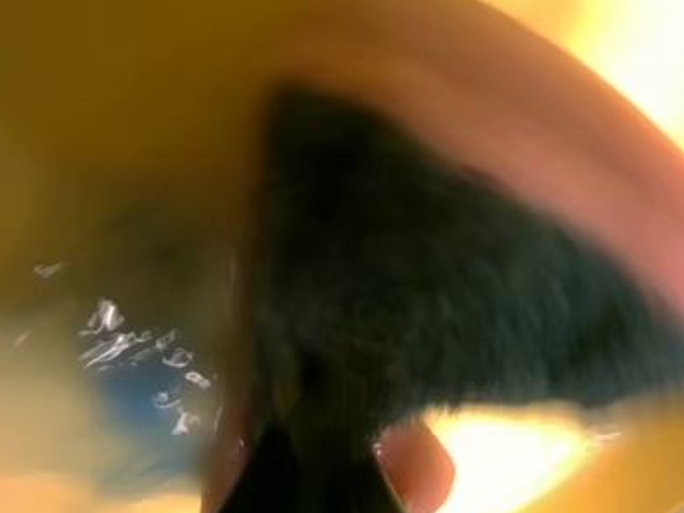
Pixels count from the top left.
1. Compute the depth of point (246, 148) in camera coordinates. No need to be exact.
Approximately 3 inches.
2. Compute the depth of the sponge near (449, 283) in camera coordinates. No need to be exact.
Approximately 4 inches.
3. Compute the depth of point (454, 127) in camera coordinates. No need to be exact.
Approximately 3 inches.
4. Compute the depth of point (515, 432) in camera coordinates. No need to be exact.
Approximately 5 inches.
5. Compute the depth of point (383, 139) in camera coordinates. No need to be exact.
Approximately 3 inches.
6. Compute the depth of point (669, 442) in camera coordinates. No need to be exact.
Approximately 5 inches.
